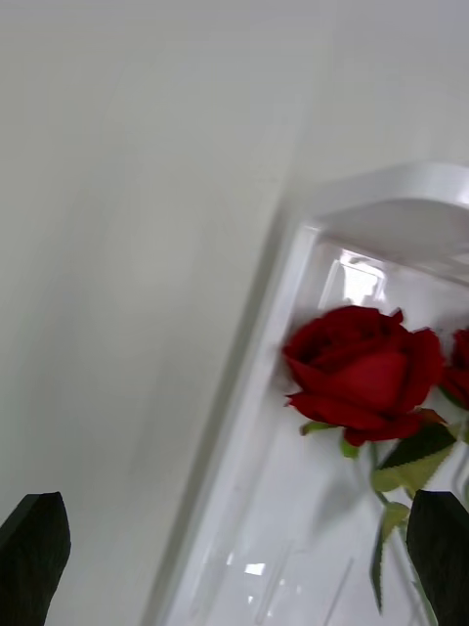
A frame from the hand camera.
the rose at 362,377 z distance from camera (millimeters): 192
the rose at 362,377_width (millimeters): 75
